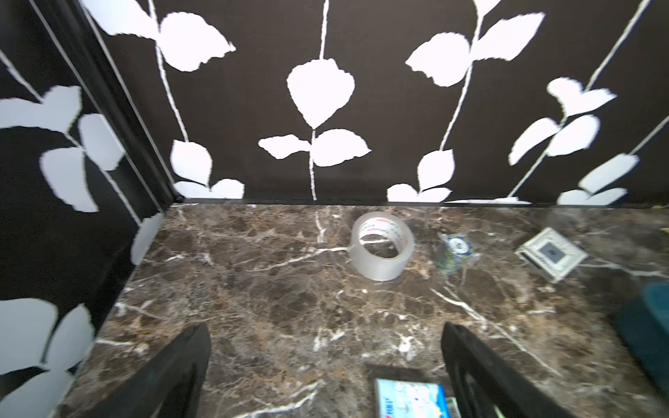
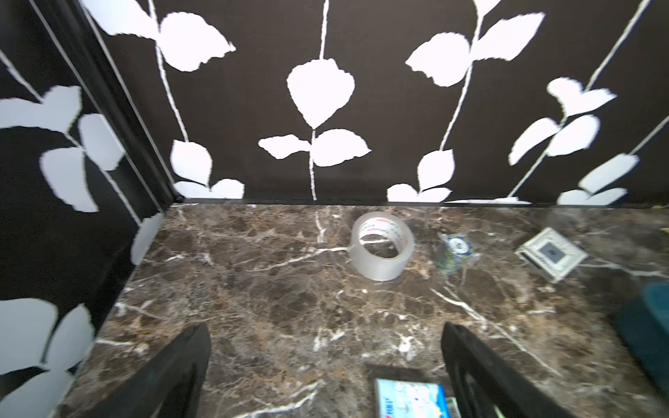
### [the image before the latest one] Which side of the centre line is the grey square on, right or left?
Right.

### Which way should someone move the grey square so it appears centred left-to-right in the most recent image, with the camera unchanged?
Left.

